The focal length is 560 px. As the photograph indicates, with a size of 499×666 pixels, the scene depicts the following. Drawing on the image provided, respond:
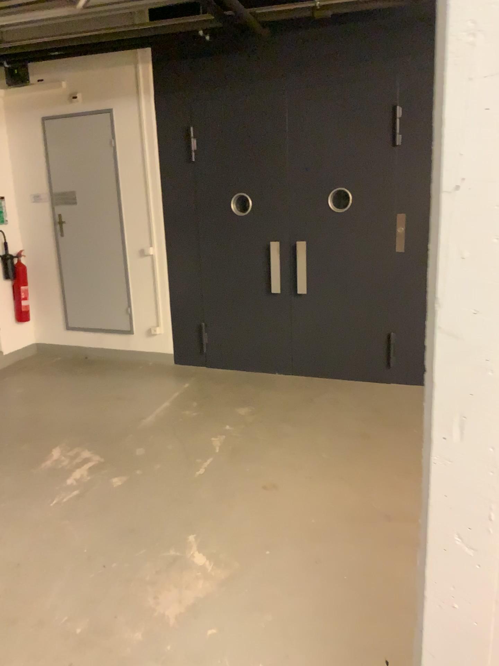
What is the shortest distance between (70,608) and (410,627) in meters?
1.31

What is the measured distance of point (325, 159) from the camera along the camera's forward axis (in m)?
4.53

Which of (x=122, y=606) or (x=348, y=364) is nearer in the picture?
(x=122, y=606)

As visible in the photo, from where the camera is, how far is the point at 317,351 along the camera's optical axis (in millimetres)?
4938

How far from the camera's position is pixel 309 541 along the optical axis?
2584 mm

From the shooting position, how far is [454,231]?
679mm

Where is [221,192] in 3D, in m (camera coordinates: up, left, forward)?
(1.19, 0.25, 4.96)

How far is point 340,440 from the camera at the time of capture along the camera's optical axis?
3691mm

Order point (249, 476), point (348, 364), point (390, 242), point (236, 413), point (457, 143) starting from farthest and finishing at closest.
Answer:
point (348, 364), point (390, 242), point (236, 413), point (249, 476), point (457, 143)

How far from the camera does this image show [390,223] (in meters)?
4.48

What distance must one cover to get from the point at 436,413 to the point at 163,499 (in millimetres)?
2505

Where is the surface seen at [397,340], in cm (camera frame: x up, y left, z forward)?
(-13, -125, 466)

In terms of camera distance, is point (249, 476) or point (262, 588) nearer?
point (262, 588)

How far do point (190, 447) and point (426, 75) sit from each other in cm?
324

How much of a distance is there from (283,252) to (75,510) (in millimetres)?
2794

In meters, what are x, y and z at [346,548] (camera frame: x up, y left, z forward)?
(-1.01, -0.44, 2.52)

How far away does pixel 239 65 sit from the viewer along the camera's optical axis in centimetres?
466

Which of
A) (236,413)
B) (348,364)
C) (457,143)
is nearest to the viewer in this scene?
(457,143)

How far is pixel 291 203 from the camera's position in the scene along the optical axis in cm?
473

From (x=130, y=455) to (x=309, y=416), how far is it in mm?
1340

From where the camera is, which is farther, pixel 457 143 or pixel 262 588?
pixel 262 588

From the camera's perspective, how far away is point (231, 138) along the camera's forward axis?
189 inches

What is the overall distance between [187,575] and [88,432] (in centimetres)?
182
